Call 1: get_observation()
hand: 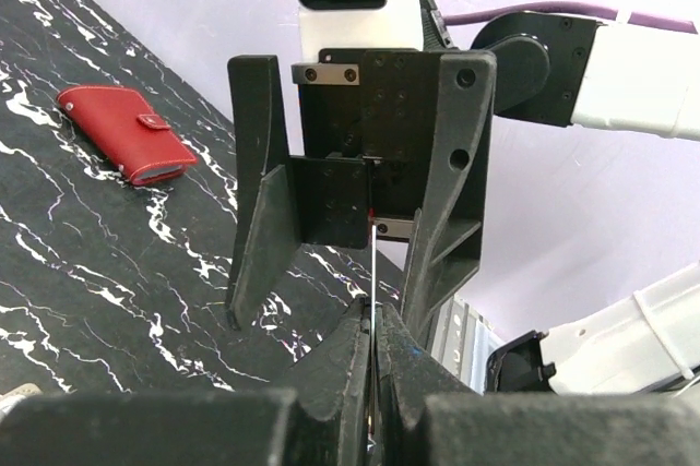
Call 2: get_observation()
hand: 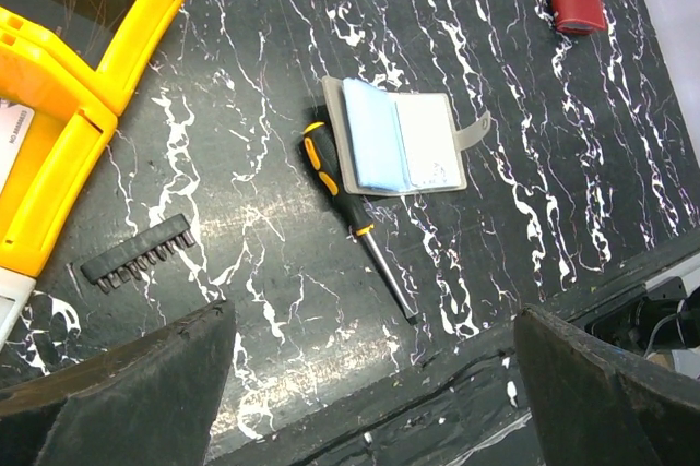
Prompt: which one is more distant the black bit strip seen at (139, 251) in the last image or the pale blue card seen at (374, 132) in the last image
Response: The pale blue card is further away.

